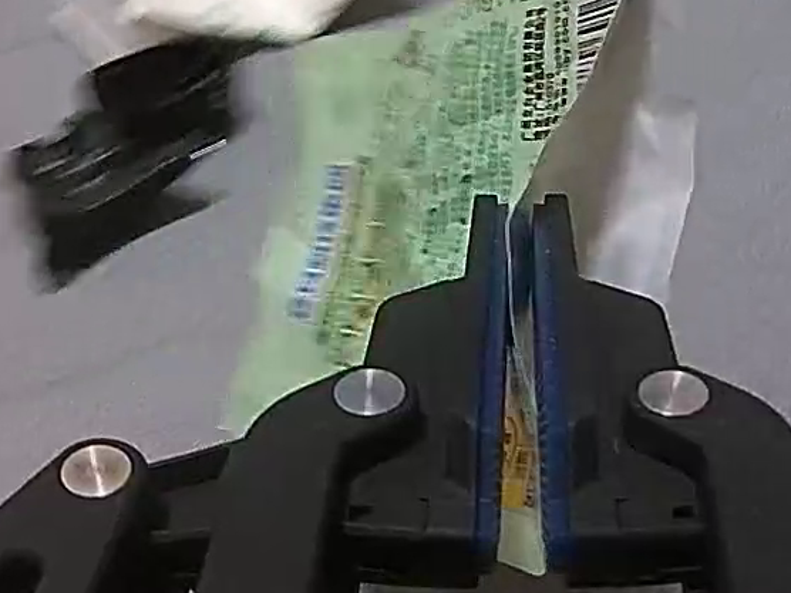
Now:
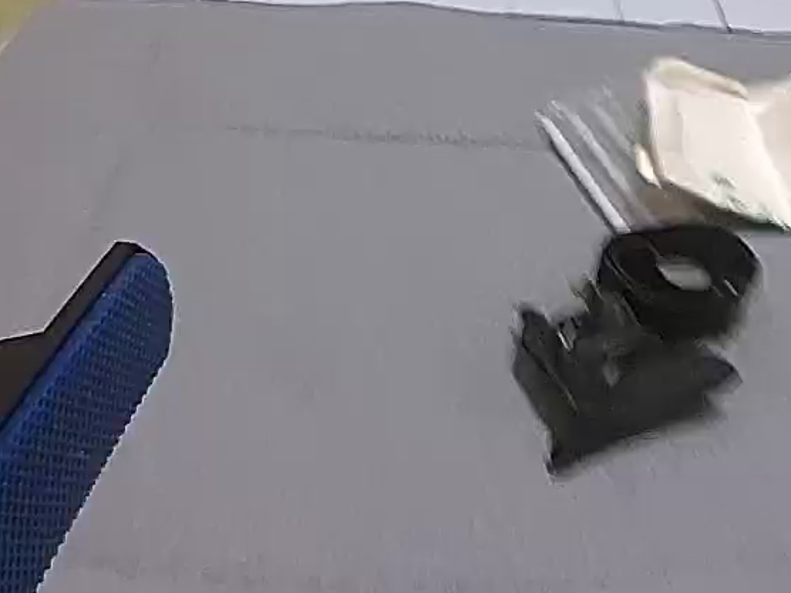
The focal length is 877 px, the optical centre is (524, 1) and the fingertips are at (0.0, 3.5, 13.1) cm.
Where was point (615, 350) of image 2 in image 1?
[97, 160]
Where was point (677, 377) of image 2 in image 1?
[150, 167]
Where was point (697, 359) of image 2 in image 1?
[175, 151]
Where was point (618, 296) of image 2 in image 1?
[102, 118]
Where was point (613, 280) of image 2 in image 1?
[98, 107]
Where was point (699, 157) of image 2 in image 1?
out of view
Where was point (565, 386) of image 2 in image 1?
[40, 192]
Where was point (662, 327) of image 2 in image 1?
[148, 135]
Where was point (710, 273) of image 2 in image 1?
[187, 75]
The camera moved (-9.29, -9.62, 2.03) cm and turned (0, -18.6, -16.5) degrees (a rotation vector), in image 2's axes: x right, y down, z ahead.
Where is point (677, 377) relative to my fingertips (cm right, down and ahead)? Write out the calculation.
Match in image 1: (150, 167)
Lens distortion: too large to triangulate
Depth ≈ 27.2 cm
Right of the camera ≈ 5.1 cm
Down from the camera ≈ 12.6 cm
From the fingertips = (right, down, depth) - fingertips = (5.1, 12.6, 27.2) - (0.0, 3.5, 13.1) = (5.1, 9.1, 14.1) cm
Between the fingers? no
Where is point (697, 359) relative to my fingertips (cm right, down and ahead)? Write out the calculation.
Match in image 1: (175, 151)
Lens distortion: too large to triangulate
Depth ≈ 28.1 cm
Right of the camera ≈ 6.0 cm
Down from the camera ≈ 12.4 cm
From the fingertips = (right, down, depth) - fingertips = (6.0, 12.4, 28.1) - (0.0, 3.5, 13.1) = (6.0, 8.9, 15.0) cm
Between the fingers? no
